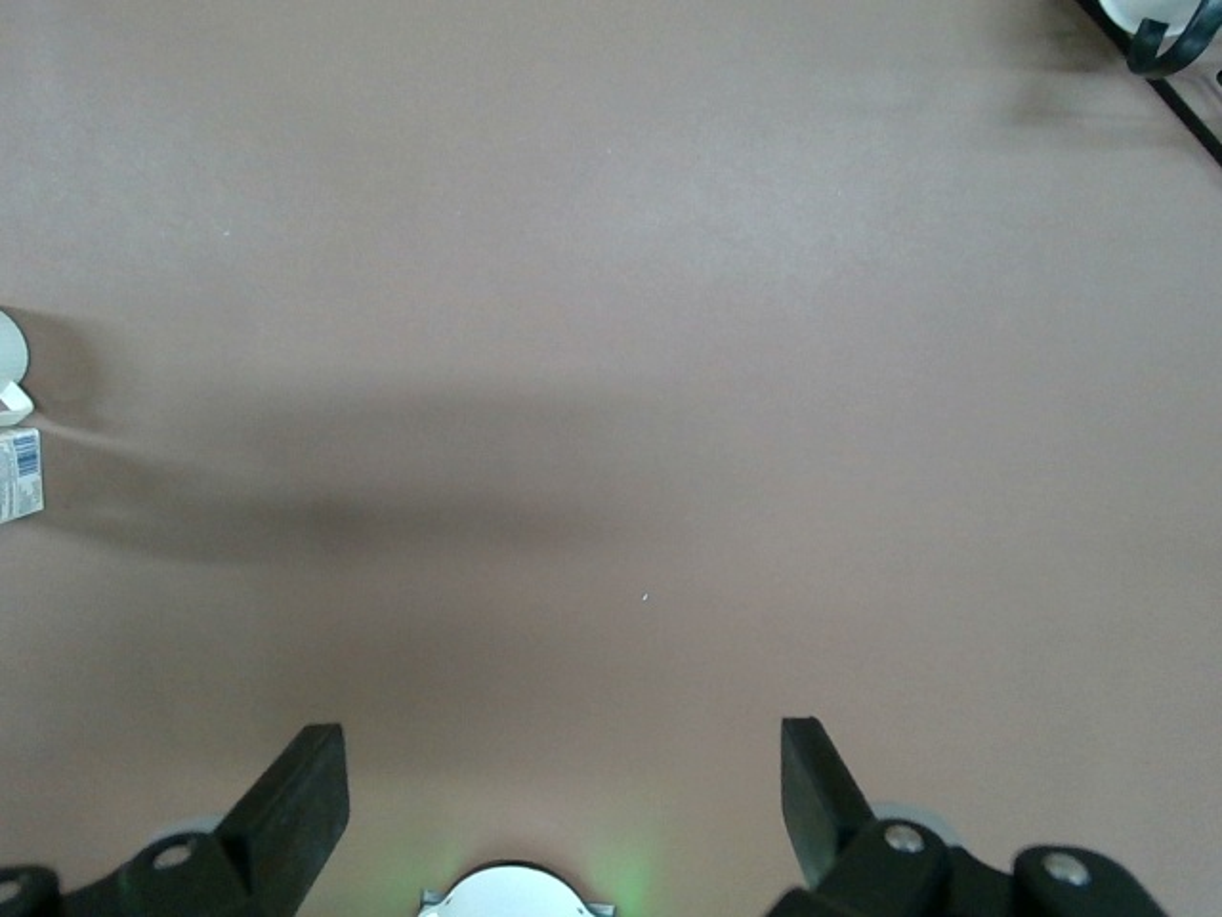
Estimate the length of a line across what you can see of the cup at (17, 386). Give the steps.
True size: about 7.7 cm
Edges: (17, 327), (17, 423)
Size in pixels = 423 - 327 = 96 px
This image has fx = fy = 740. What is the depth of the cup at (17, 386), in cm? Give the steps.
Distance = focal length * true size / size in pixels = 740 * 7.7 / 96 = 59.4 cm
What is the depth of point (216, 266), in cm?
57.8
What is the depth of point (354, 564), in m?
0.633
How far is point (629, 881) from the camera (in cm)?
69.9
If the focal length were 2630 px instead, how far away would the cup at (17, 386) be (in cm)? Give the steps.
Distance = focal length * true size / size in pixels = 2630 * 7.7 / 96 = 210.9 cm
